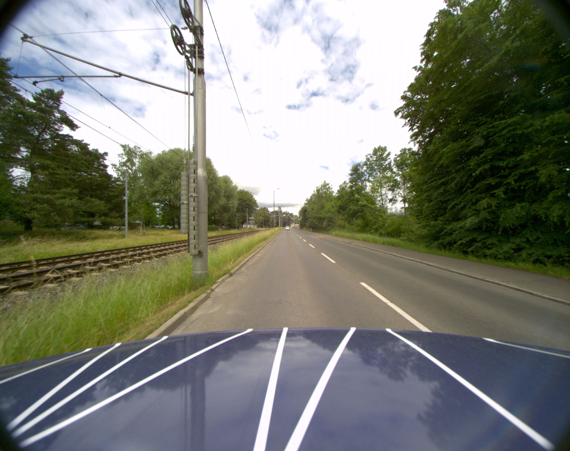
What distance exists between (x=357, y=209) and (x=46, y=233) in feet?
102

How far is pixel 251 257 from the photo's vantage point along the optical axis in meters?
10.6

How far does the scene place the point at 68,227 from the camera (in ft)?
75.3

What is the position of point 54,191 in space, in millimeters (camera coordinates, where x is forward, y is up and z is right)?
(19591, 3571, -22689)

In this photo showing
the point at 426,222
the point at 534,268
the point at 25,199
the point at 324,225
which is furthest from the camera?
the point at 324,225

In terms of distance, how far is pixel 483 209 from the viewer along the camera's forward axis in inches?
319

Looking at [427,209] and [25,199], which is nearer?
[427,209]

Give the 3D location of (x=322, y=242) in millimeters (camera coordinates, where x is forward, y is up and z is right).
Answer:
(19684, -1471, 3530)

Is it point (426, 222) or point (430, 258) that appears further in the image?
point (426, 222)

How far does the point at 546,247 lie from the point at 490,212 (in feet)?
7.19

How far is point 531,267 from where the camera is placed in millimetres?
7601

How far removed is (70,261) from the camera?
420 inches

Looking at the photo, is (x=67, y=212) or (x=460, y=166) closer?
(x=460, y=166)

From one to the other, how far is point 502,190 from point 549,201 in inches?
52.2

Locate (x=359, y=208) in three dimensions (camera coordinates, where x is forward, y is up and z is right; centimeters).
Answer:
(2144, 203, 789)

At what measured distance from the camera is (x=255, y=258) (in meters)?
10.6

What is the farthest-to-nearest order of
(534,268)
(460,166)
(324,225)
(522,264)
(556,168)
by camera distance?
(324,225)
(460,166)
(522,264)
(534,268)
(556,168)

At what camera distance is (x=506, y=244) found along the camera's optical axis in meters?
8.12

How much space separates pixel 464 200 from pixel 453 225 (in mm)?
1819

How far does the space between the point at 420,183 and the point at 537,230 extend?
21.2 ft

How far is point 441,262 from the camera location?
8730mm

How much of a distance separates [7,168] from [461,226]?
104 ft

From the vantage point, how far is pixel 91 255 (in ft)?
39.2
